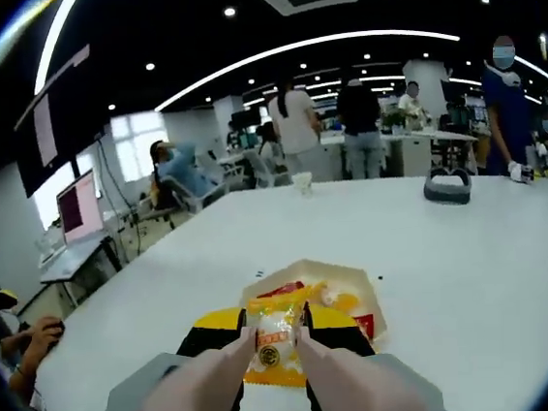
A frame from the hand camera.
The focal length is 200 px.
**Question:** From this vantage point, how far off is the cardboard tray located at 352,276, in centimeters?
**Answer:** About 29cm.

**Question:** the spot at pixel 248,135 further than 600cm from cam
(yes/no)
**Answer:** No

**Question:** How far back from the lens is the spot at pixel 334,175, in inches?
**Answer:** Maybe 98in.

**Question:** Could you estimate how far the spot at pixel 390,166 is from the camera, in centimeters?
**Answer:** 259cm, roughly.

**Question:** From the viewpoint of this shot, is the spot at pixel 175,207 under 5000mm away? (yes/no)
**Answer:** Yes

